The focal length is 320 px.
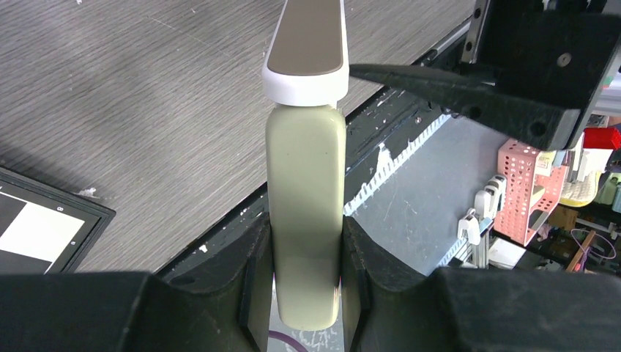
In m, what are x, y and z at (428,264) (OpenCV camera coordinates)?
(0.261, 0.190, 0.695)

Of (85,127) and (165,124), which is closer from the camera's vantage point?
(85,127)

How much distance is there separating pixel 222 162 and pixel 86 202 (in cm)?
11.7

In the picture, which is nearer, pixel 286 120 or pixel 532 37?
pixel 286 120

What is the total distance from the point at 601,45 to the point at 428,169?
1.407ft

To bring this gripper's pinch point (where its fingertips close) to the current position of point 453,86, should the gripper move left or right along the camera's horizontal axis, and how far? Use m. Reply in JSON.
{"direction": "right", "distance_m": 0.081}

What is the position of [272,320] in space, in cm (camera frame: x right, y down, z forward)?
(-5.1, 19.2, 42.8)

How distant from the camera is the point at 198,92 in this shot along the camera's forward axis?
27.5cm

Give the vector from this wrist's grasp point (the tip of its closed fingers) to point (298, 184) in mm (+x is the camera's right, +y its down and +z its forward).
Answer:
(-2, -16, -39)

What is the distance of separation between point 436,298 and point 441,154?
0.57 metres

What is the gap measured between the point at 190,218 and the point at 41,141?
0.13m

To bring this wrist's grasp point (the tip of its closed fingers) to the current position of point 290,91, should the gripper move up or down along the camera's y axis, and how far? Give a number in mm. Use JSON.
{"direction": "up", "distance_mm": 45}

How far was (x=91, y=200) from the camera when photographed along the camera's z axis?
251 mm

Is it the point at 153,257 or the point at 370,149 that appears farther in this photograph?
the point at 370,149

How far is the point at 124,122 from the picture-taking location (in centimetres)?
24.7

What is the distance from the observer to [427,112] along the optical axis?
0.49 meters

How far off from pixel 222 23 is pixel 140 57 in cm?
7.3

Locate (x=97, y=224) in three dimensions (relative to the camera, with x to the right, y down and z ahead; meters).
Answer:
(-0.162, 0.035, 0.238)

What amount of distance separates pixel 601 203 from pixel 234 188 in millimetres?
5582

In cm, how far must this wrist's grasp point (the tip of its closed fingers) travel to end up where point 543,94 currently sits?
13.7

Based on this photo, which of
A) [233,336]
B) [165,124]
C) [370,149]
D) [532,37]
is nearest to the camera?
[233,336]

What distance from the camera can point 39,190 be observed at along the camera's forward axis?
0.21 m

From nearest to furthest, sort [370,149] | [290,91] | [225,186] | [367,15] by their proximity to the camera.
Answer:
[290,91], [225,186], [367,15], [370,149]

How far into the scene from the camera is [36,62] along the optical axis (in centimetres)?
20.5

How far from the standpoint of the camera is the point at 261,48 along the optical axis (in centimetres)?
29.7

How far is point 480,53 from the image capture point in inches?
7.85

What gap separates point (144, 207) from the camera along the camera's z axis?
0.28m
